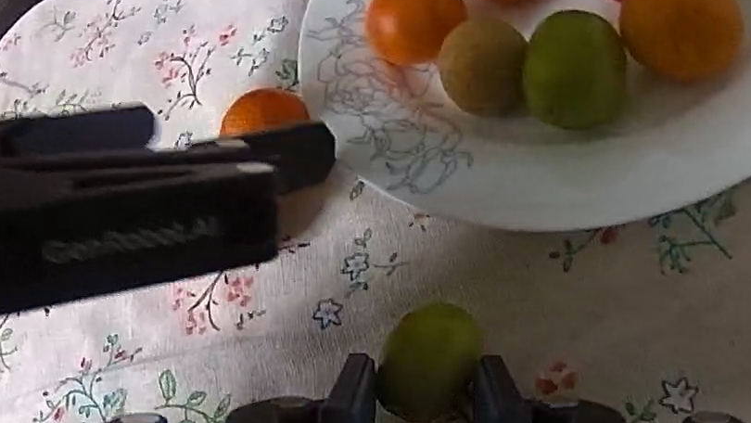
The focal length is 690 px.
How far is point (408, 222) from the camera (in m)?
0.211
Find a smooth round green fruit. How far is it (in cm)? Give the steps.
Location: (431, 353)
Opposite edges: (406, 419), (450, 305)
Span in pixels = √((450 - 406)² + (419 - 305)²) = 122 px
Actual span ≈ 2.6 cm
Depth = focal length · actual span / span in pixels = 690 · 2.6 / 122 = 14.7 cm
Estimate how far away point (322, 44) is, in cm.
24.9
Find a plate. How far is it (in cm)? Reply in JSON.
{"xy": [684, 144], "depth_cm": 17.4}
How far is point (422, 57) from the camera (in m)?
0.222
